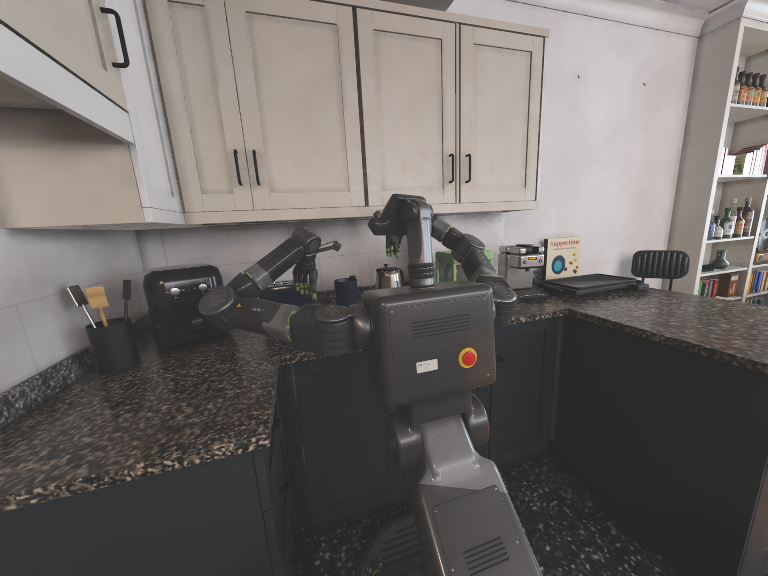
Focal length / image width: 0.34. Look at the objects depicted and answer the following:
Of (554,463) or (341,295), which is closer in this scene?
(341,295)

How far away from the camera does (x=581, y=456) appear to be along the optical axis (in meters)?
1.402

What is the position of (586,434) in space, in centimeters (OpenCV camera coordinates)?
(96.0, 69.5, 136.3)

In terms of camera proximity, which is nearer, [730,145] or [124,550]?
[124,550]

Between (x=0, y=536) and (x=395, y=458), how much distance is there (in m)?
0.744

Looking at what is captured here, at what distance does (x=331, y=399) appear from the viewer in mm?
1135

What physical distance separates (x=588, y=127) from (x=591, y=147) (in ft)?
0.423

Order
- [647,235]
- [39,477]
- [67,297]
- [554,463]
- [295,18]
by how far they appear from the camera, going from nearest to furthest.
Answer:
[39,477]
[67,297]
[295,18]
[554,463]
[647,235]

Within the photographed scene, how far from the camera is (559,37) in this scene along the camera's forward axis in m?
1.727

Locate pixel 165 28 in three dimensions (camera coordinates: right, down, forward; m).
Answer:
(-0.750, -0.891, 0.987)

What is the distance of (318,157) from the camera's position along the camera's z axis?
1210 mm

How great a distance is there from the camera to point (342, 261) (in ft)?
5.600

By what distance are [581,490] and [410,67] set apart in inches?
85.01

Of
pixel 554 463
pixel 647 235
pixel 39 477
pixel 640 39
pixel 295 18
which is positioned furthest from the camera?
pixel 647 235

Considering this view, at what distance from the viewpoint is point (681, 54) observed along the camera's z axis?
202.2 cm

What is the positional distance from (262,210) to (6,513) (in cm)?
99.6

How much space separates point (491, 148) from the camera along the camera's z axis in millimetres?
1434

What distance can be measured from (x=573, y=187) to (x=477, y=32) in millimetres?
1189

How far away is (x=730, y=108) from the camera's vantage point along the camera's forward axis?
2016mm

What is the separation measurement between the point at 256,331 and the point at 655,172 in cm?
292.6

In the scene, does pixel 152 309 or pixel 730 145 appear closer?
pixel 152 309

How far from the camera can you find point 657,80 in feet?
6.569

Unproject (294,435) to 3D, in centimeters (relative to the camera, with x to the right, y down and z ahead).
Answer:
(-34.5, 56.9, 110.8)
